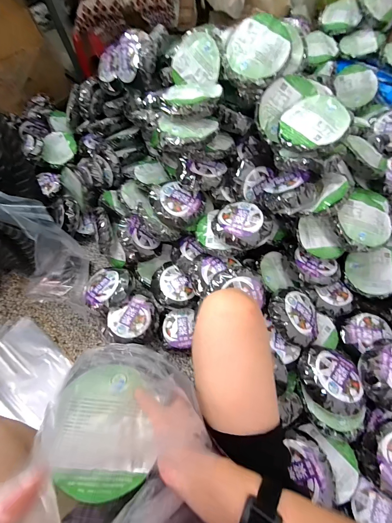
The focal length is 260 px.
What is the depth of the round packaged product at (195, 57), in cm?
73.3
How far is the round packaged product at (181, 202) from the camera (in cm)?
77.6
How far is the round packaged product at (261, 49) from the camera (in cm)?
63.8
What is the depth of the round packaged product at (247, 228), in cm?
70.6
